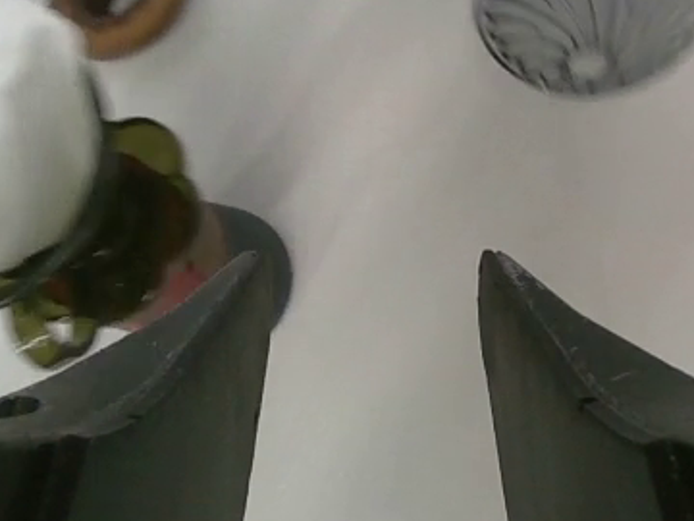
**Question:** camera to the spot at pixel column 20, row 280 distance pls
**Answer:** Around 24.2cm.

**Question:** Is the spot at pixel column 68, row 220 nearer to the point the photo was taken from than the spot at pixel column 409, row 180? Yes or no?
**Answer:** Yes.

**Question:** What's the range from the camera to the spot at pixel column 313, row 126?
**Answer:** Around 46.1cm.

